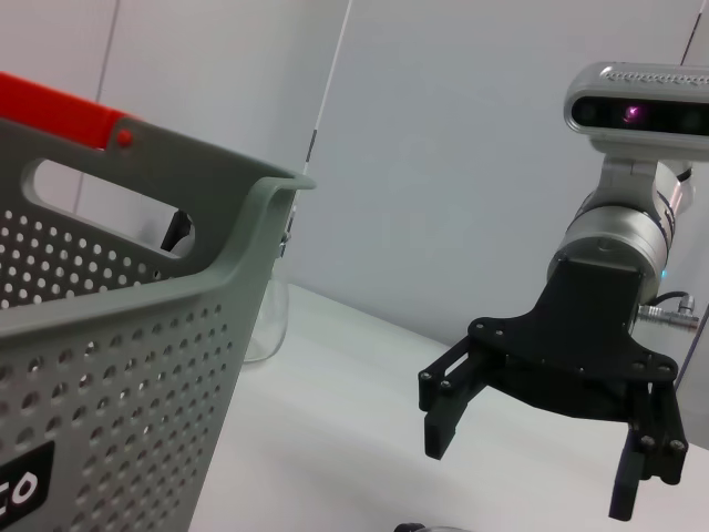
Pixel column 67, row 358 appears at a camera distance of 18.4 cm.
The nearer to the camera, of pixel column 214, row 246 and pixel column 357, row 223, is pixel column 214, row 246.
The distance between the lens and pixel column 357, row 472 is 46.0 cm.
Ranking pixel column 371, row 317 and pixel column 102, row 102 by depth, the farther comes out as pixel column 371, row 317.
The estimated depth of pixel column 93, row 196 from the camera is 55.0 cm.
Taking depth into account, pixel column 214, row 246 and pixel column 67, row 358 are 16.4 cm apart.
